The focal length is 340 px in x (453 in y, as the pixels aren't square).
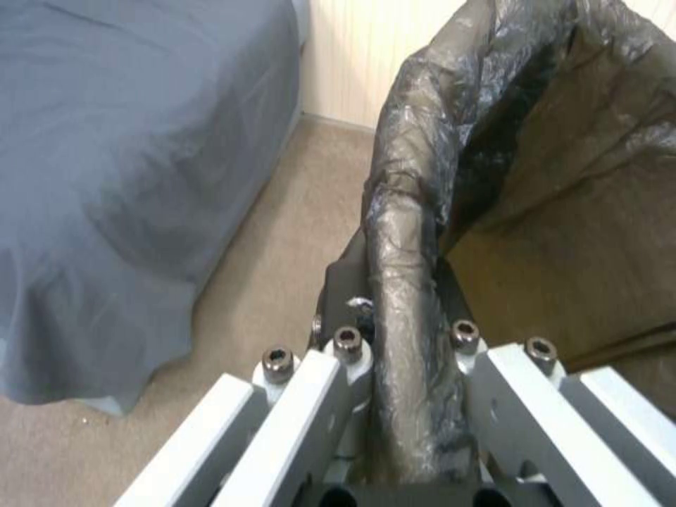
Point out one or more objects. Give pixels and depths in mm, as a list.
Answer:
- trash bin [415, 232]: 107 mm

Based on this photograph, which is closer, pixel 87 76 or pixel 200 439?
pixel 200 439

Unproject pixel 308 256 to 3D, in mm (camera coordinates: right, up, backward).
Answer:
(-68, 3, -735)

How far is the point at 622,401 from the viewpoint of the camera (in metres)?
0.077

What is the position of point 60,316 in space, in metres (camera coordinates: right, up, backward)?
(-0.278, -0.043, -0.339)

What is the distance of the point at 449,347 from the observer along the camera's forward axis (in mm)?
102

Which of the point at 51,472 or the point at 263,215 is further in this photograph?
the point at 263,215

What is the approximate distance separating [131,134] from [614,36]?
0.454 metres

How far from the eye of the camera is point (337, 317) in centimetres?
11.0

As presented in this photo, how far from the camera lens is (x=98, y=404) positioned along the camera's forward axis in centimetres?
51.5

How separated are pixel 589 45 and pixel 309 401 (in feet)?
0.576

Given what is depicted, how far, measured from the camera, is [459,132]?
5.08 inches

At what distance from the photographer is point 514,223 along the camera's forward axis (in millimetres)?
214

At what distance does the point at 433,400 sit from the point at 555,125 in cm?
14.9

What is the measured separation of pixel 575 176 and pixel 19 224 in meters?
0.448

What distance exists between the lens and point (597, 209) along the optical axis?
197 mm

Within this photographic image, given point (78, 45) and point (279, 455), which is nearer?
point (279, 455)

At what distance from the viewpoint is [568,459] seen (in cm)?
6.5
